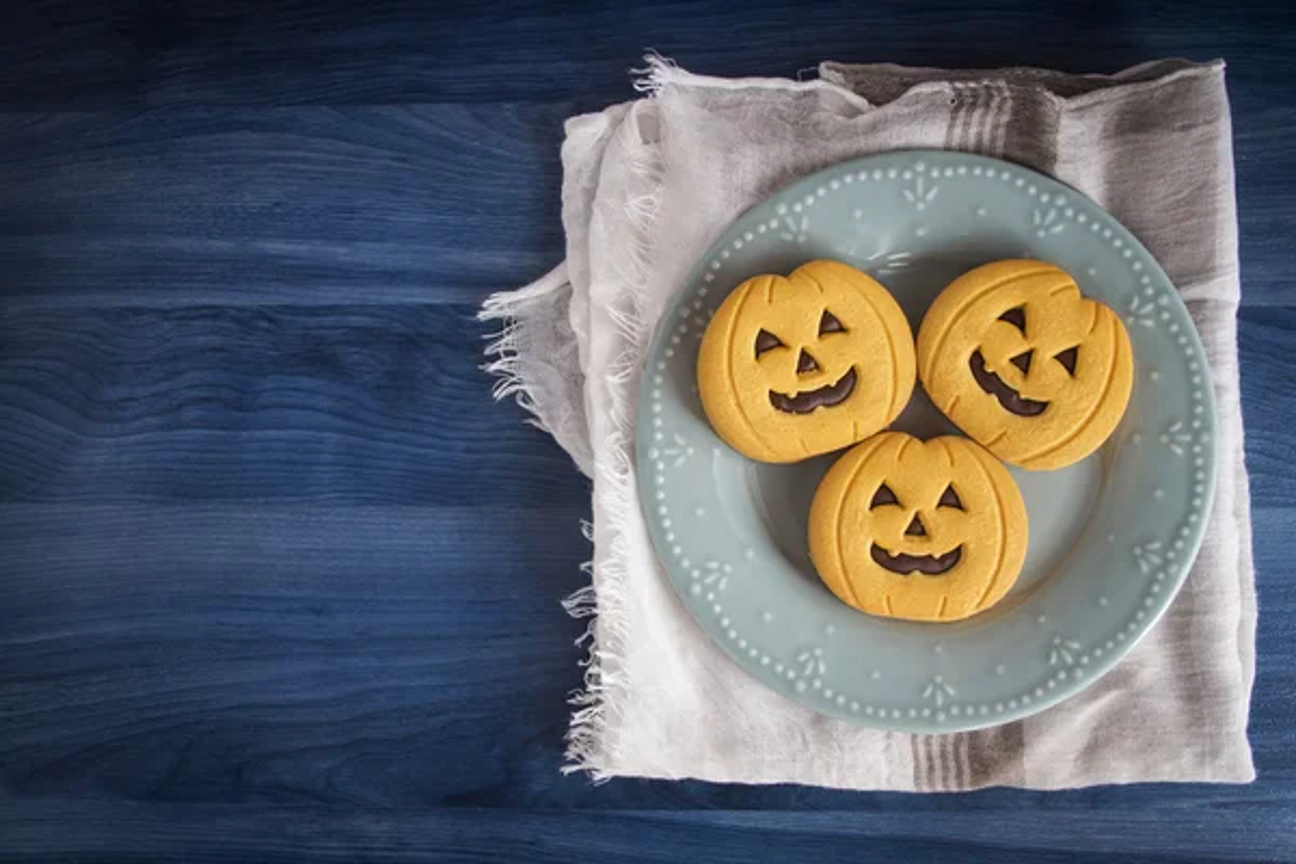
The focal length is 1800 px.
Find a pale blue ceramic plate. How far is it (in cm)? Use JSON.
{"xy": [1074, 510], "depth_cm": 66.2}
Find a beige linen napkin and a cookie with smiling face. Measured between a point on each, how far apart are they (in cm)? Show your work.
Beige linen napkin: pixel (651, 253), depth ≈ 67.5 cm
Cookie with smiling face: pixel (1027, 363), depth ≈ 63.3 cm
Gap in the image plane ≈ 13.9 cm
Depth gap = 67.5 − 63.3 = 4.2 cm
Straight-line distance = √(gap in the image plane² + depth gap²) = √(13.9² + 4.2²) = 14.5 cm
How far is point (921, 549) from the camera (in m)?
0.634
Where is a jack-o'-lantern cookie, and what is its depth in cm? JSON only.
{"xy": [804, 363], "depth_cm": 63.5}
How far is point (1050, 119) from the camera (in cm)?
66.6
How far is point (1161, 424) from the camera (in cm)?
64.9
